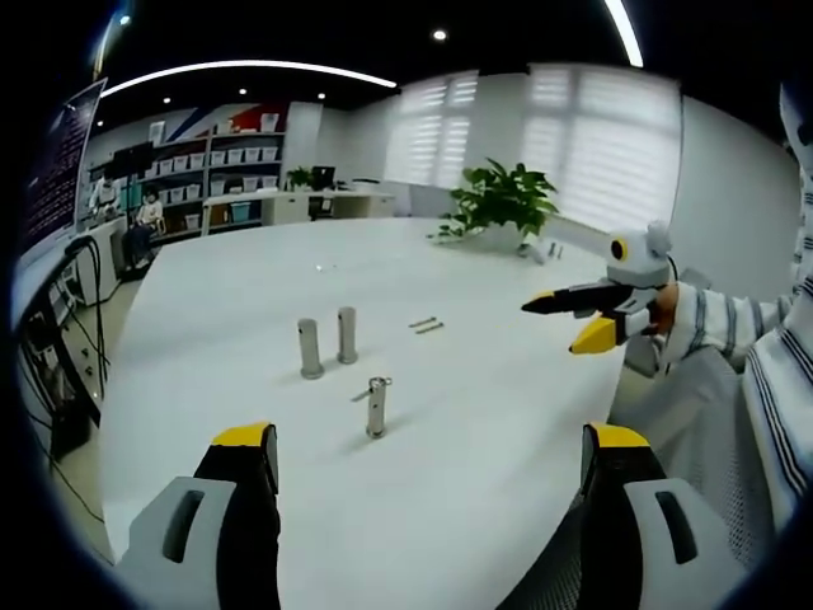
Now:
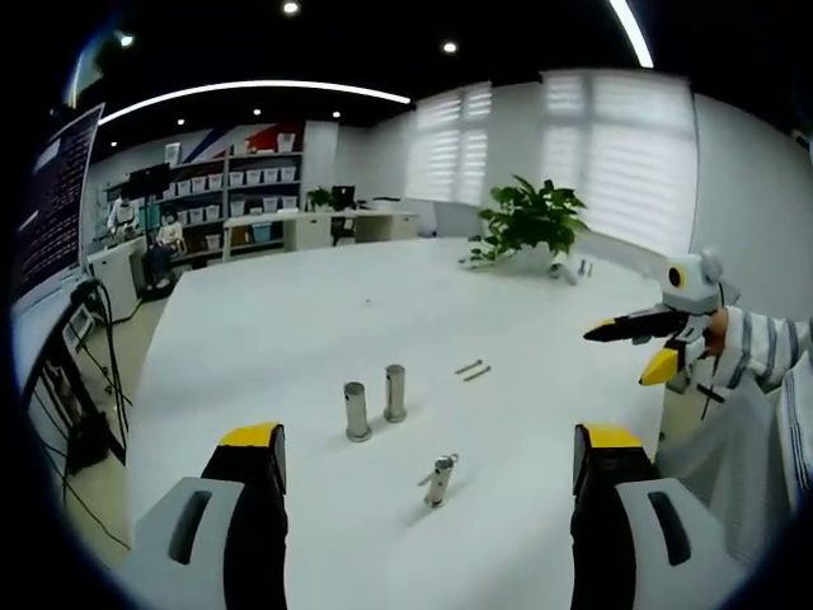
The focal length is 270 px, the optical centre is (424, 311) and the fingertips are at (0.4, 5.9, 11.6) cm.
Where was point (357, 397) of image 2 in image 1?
[309, 332]
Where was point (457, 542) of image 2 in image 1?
[395, 471]
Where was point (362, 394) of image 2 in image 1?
[314, 330]
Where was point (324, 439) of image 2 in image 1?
[279, 376]
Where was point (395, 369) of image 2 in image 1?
[346, 310]
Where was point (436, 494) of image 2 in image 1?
[375, 423]
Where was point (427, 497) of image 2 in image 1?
[368, 428]
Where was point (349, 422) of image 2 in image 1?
[304, 361]
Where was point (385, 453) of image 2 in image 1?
[334, 389]
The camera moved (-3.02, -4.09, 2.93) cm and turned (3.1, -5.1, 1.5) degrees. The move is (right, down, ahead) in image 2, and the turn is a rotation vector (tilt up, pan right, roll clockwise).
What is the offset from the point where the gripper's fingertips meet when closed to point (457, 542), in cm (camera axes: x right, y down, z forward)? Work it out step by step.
Match in image 1: (395, 471)
Lens distortion: too large to triangulate
Depth by eye ~ 15.5 cm
Right of the camera ~ 2.7 cm
Down from the camera ~ 18.3 cm
From the fingertips = (right, down, depth) - fingertips = (2.7, 18.3, 15.5) - (0.4, 5.9, 11.6) = (2.3, 12.4, 3.9) cm
Between the fingers? no
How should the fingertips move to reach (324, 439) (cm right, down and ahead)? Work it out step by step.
Match in image 1: (279, 376)
Lens distortion: too large to triangulate
Depth by eye ~ 24.1 cm
Right of the camera ~ -10.2 cm
Down from the camera ~ 13.0 cm
From the fingertips = (right, down, depth) - fingertips = (-10.2, 13.0, 24.1) - (0.4, 5.9, 11.6) = (-10.6, 7.1, 12.5) cm
Between the fingers? no
